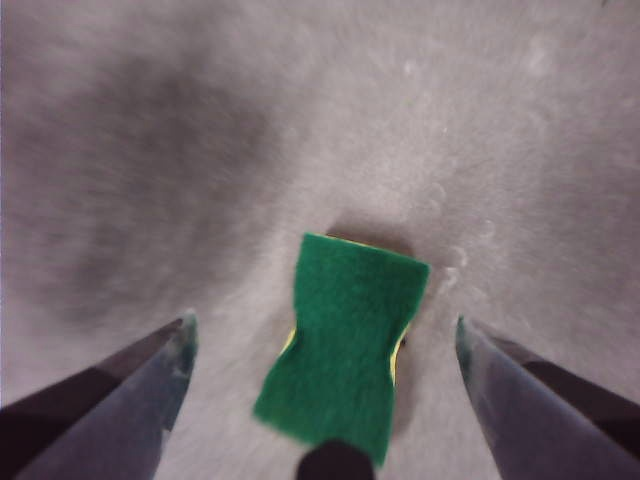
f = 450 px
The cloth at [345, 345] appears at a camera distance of 9 in.
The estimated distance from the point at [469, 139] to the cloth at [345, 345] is 6 in.
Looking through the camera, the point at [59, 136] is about 12 in away.
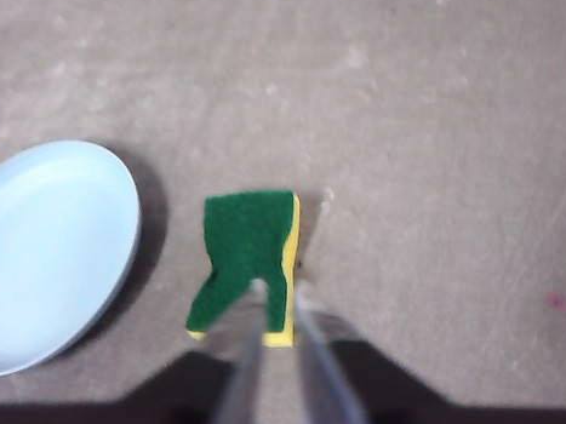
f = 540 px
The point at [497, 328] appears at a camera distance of 13 in.
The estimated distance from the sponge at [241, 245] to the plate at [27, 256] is 8 in.
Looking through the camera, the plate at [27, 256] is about 18 in away.
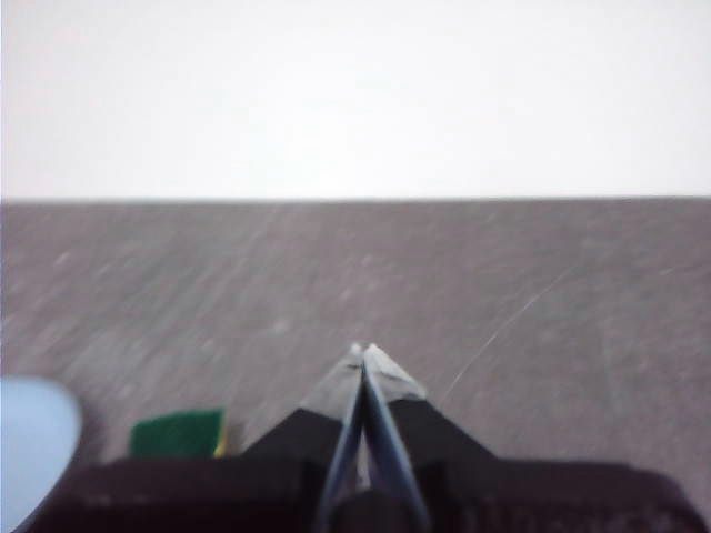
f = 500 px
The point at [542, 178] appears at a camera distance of 31 in.
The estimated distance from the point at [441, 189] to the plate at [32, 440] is 25 in.
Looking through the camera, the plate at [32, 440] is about 16 in away.
